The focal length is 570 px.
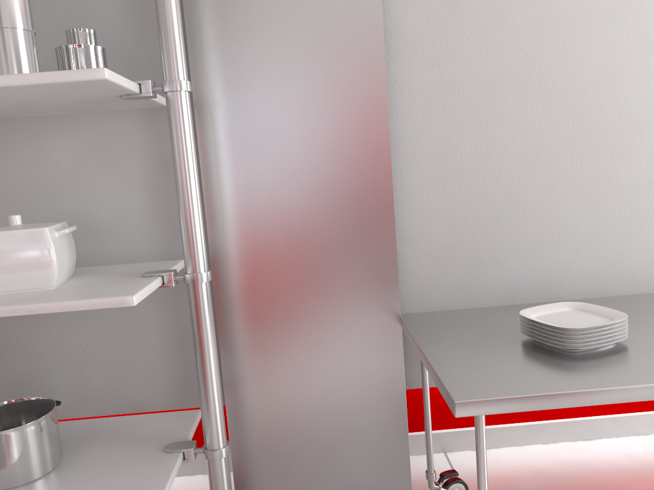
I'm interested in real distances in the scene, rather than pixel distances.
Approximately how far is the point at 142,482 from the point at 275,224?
32.3 inches

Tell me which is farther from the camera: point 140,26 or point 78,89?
point 140,26

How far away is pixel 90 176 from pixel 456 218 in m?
1.20

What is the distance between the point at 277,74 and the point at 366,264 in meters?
0.66

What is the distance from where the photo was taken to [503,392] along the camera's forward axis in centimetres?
119

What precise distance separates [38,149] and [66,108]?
26 centimetres

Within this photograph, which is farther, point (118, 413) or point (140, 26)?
point (118, 413)

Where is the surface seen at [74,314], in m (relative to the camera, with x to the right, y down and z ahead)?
(-0.84, 0.23, 1.89)

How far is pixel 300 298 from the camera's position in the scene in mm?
1833

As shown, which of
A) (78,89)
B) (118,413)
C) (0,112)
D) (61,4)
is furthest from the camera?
(118,413)

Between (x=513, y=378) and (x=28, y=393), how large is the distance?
5.19 feet

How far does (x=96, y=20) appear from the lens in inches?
69.5

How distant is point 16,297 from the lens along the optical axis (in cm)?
139

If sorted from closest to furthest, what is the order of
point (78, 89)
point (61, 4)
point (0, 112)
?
1. point (78, 89)
2. point (0, 112)
3. point (61, 4)

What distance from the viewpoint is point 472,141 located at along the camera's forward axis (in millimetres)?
1854

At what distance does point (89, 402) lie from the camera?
193cm

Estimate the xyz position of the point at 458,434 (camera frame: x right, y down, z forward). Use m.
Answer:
(0.53, 0.76, 2.29)

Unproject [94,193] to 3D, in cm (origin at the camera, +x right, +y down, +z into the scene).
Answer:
(-75, -17, 184)

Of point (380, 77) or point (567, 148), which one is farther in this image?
point (567, 148)

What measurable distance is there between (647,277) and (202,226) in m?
1.50

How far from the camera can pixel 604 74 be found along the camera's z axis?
1.84m

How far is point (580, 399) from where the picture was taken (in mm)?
1174

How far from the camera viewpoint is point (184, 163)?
150cm
